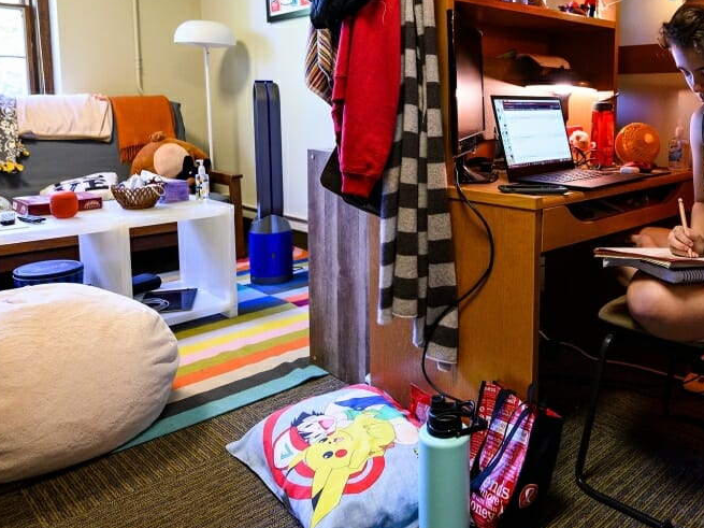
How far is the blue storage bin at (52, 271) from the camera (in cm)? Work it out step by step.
Opposite edges: (12, 275), (83, 270)
Physical size: about 27.5 cm
Size in the image = sqrt((83 - 12)^2 + (275 - 270)^2) = 71 px
Focal length: about 640 px
Distance from the camera = focal length * physical size / size in the image = 640 * 27.5 / 71 = 247.9 cm
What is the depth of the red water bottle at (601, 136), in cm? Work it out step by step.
Opposite edges: (602, 99), (602, 167)
Physical size: about 25.3 cm
Size in the image = 167 - 99 = 68 px
Distance from the camera = focal length * physical size / size in the image = 640 * 25.3 / 68 = 238.1 cm
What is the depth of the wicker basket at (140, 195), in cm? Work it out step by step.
Opposite edges: (110, 190), (164, 189)
Physical size: about 22.9 cm
Size in the image = sqrt((164 - 110)^2 + (190 - 189)^2) = 54 px
Distance from the camera = focal length * physical size / size in the image = 640 * 22.9 / 54 = 271.4 cm
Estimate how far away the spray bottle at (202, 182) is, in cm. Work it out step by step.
Opposite edges: (201, 159), (202, 200)
Physical size: about 19.7 cm
Size in the image = sqrt((202 - 201)^2 + (200 - 159)^2) = 41 px
Distance from the camera = focal length * physical size / size in the image = 640 * 19.7 / 41 = 307.5 cm
